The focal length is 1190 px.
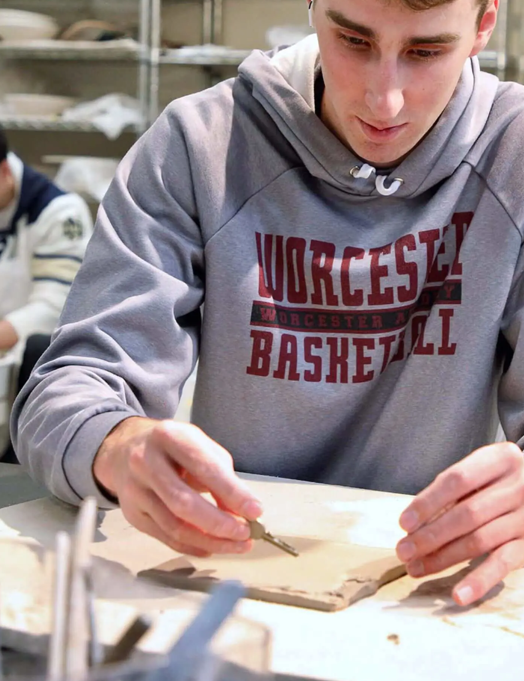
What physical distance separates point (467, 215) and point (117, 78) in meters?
3.53

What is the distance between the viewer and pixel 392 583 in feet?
2.86

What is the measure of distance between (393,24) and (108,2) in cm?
375

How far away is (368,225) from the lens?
1289 millimetres

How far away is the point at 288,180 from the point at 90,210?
3306 mm

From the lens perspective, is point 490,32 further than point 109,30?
No

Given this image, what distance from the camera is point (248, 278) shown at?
1262 mm

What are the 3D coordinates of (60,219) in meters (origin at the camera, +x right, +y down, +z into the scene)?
(-0.59, -0.36, 3.50)

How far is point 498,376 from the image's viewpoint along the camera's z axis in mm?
1312

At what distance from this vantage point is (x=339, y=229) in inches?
50.3

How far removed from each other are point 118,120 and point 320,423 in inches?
121

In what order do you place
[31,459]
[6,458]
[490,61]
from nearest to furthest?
[31,459]
[6,458]
[490,61]

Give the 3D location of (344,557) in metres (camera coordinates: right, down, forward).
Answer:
(0.06, 0.17, 0.92)

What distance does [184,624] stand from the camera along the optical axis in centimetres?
43

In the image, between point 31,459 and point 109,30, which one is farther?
point 109,30

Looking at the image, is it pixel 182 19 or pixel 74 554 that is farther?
pixel 182 19

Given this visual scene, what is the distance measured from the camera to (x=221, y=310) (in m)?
1.27

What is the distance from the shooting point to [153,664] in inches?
15.0

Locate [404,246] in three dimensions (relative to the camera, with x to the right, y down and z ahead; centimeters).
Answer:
(15, -10, 127)

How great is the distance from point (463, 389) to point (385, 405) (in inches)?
3.4

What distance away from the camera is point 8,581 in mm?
493

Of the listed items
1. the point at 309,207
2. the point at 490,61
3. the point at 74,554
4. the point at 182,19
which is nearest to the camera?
the point at 74,554

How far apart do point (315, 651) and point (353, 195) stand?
0.66 metres
